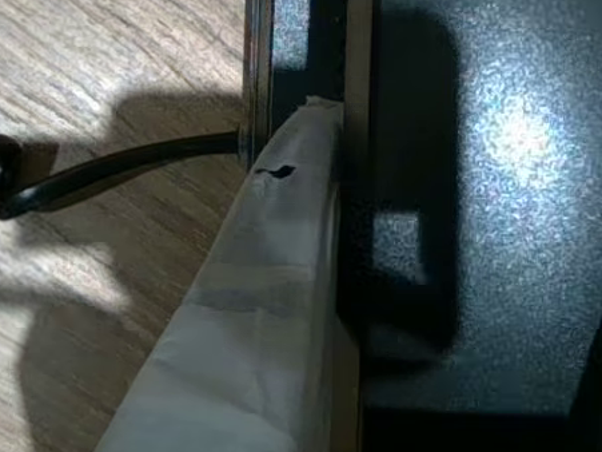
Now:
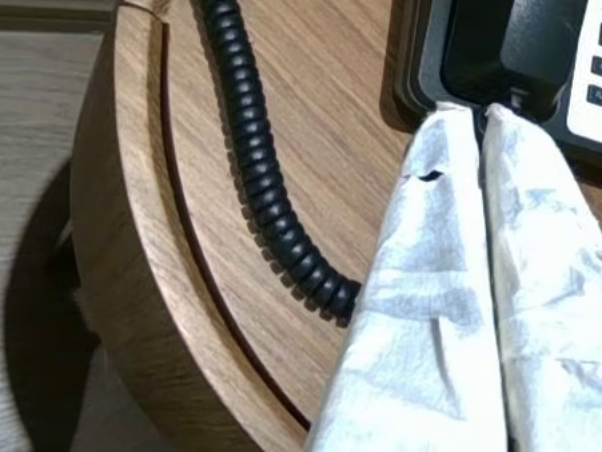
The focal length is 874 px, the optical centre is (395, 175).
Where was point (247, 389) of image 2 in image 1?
out of view
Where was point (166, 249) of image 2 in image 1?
out of view
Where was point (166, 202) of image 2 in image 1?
out of view
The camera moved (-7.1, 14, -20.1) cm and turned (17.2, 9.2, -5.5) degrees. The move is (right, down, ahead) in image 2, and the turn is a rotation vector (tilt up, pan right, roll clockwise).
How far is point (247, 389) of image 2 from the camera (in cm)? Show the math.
Same point in image 1: out of view, so can't triangulate
Depth ≈ 29.3 cm
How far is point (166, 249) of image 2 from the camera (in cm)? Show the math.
Same point in image 1: out of view, so can't triangulate
Depth ≈ 29.4 cm
